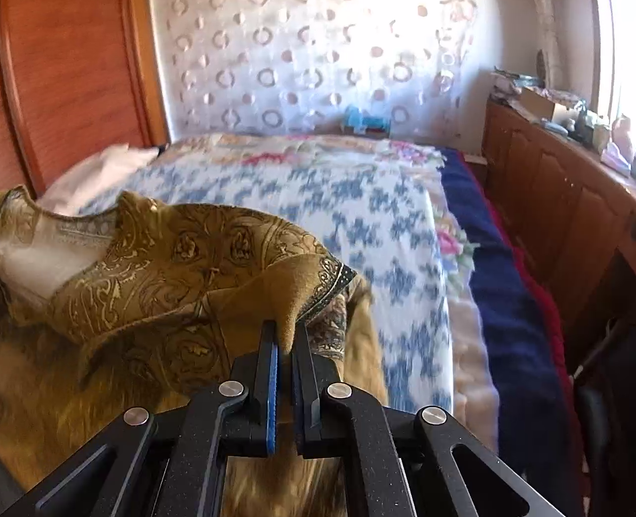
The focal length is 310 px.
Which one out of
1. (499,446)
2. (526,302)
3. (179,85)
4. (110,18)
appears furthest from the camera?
(179,85)

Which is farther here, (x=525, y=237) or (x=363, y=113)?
(x=363, y=113)

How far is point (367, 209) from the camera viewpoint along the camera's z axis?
386mm

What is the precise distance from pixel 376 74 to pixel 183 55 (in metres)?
1.426

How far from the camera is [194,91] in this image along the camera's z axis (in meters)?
1.959

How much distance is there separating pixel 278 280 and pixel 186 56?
2.433 meters

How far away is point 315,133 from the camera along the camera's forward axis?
2.092 meters

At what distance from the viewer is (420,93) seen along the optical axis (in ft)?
5.832

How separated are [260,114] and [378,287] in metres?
2.119

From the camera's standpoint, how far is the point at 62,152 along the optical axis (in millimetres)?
786

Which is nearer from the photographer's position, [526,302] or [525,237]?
[526,302]

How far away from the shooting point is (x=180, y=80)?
6.235 ft

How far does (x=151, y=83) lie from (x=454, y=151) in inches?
84.31

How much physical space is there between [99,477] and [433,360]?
22.2cm

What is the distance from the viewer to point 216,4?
1506 mm

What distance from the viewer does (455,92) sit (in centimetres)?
171.9

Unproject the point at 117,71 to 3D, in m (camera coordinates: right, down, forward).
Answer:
(-0.873, -0.845, 0.960)

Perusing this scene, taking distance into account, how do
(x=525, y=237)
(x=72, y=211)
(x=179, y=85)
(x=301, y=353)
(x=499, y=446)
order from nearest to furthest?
1. (x=301, y=353)
2. (x=499, y=446)
3. (x=72, y=211)
4. (x=525, y=237)
5. (x=179, y=85)

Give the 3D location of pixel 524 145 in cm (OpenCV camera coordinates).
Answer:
(116.1, -59.8, 132.6)

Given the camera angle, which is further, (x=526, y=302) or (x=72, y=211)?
(x=526, y=302)

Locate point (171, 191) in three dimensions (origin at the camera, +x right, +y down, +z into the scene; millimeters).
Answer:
(-235, -108, 446)

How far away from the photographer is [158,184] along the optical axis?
1.536 feet

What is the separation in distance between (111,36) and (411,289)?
1513 mm
